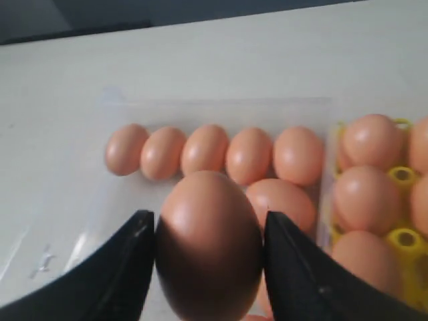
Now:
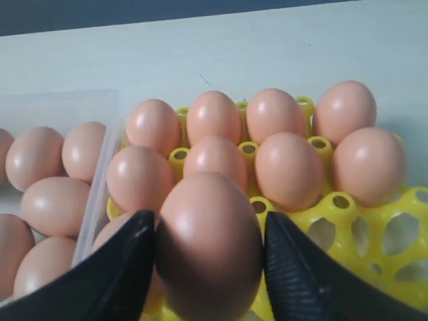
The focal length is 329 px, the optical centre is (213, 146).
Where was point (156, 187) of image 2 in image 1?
[388, 210]
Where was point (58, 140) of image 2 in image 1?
[268, 142]
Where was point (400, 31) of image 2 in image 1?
out of view
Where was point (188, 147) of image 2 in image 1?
[411, 168]
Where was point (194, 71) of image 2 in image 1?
[391, 68]
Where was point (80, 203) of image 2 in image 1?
[298, 207]
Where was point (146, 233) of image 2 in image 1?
on the gripper
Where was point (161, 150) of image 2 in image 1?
[384, 169]
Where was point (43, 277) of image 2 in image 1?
hidden
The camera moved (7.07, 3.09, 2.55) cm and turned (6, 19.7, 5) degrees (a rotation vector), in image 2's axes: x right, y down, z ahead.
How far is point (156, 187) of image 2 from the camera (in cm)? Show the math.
Same point in image 1: (388, 210)
Lens distortion: small
Corrected for the turn = (388, 210) rotated by (-6, -19.7, -5) degrees = (269, 228)
Disparity in x = 269 − 156 = 113 px
Pixels from centre = 269 − 213 = 56 px
Depth = (focal length × move right − pixels from centre × move ahead) ÷ disparity = (329 × 7.07 − 56 × 2.55) ÷ 113 = (2326.03 − 142.8) ÷ 113 = 2183.23 ÷ 113 = 19.3 cm
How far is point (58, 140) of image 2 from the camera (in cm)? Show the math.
Same point in image 1: (268, 142)
Lens distortion: small
Corrected for the turn = (268, 142) rotated by (-6, -19.7, -5) degrees = (155, 177)
Disparity in x = 155 − 58 = 97 px
Pixels from centre = 155 − 213 = -58 px
Depth = (focal length × move right − pixels from centre × move ahead) ÷ disparity = (329 × 7.07 − (-58) × 2.55) ÷ 97 = (2326.03 − (-147.9)) ÷ 97 = 2473.93 ÷ 97 = 25.5 cm
